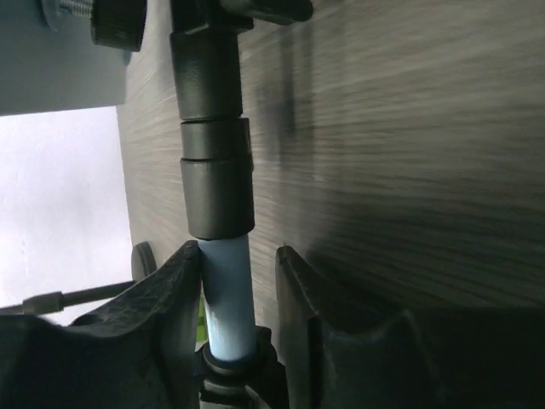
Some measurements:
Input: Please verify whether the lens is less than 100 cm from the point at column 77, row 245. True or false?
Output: true
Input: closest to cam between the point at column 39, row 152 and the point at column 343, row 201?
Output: point at column 343, row 201
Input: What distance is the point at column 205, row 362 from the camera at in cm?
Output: 13.4
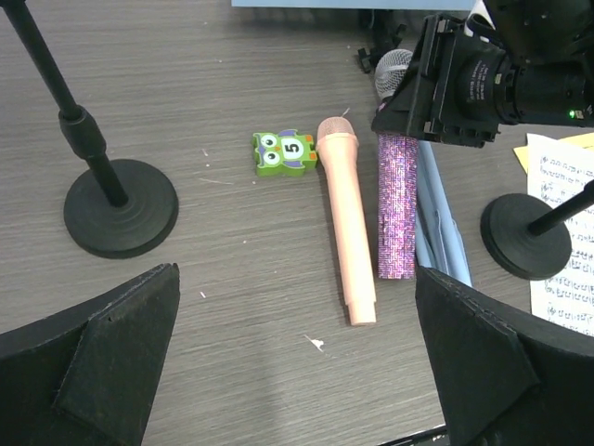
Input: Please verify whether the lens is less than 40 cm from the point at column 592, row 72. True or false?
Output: true
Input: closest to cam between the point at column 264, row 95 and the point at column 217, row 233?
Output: point at column 217, row 233
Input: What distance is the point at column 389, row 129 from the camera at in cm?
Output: 39.0
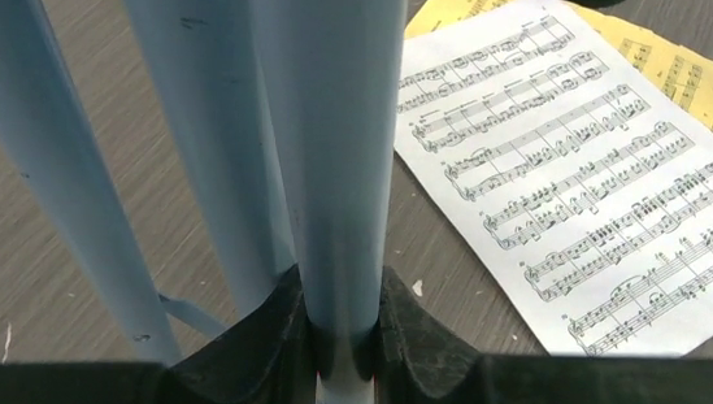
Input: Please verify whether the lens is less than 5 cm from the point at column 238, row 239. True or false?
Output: false
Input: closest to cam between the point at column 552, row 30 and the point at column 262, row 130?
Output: point at column 262, row 130
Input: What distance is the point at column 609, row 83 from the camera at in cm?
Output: 43.7
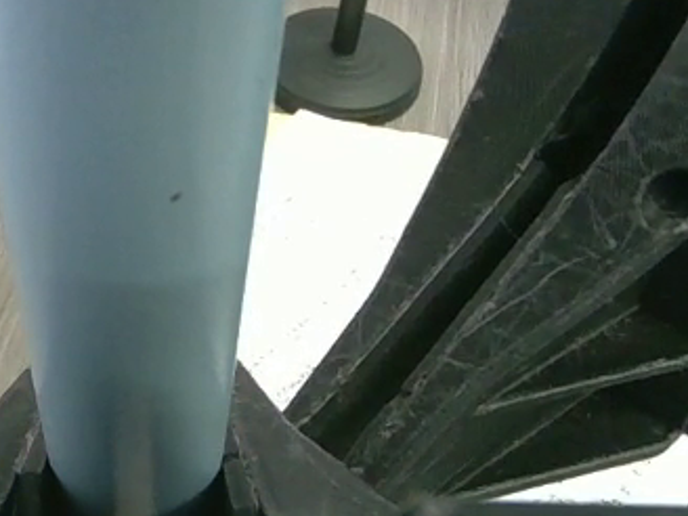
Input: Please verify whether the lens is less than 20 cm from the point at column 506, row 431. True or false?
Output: true
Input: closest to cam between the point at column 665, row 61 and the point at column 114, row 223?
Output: point at column 114, row 223
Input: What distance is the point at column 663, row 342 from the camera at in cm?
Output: 17.3
